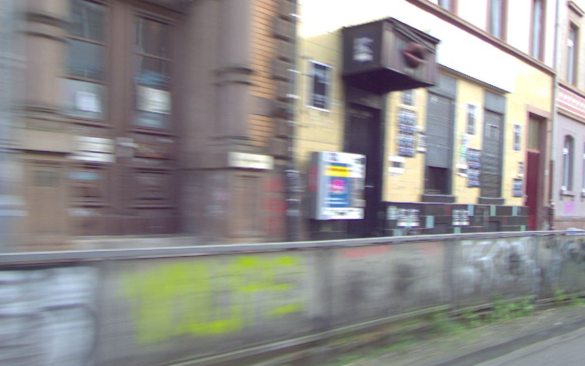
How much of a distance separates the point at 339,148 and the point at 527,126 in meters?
8.28

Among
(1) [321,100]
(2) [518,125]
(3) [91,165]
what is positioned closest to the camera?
(3) [91,165]

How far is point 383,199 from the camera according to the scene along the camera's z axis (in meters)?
10.1

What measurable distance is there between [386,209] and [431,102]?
268cm

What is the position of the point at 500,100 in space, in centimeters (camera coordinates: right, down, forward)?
(520, -198, 1370)

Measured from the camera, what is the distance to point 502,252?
6.68 metres

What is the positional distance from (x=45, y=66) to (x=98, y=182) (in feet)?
5.76

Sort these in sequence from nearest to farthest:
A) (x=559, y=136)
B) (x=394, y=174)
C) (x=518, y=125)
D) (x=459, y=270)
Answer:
(x=459, y=270) < (x=394, y=174) < (x=518, y=125) < (x=559, y=136)

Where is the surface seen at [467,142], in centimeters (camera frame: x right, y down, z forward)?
(403, -89, 1257)

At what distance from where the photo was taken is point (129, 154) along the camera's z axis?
22.3 feet

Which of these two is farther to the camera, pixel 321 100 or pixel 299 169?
pixel 321 100

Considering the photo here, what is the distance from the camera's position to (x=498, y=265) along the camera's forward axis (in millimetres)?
6638

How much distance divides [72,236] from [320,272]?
3.34 meters

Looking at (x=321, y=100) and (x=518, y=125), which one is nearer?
(x=321, y=100)

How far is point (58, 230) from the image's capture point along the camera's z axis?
6093 millimetres

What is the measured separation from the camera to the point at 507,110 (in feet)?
46.0

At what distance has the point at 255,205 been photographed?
7066 millimetres

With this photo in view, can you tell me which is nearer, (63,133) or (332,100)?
(63,133)

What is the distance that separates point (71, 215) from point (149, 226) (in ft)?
6.00

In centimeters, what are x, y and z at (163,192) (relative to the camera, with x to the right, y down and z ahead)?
(-176, 13, 716)

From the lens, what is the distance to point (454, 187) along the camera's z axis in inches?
473

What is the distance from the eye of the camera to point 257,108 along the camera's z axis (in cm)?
771

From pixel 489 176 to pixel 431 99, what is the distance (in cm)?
326
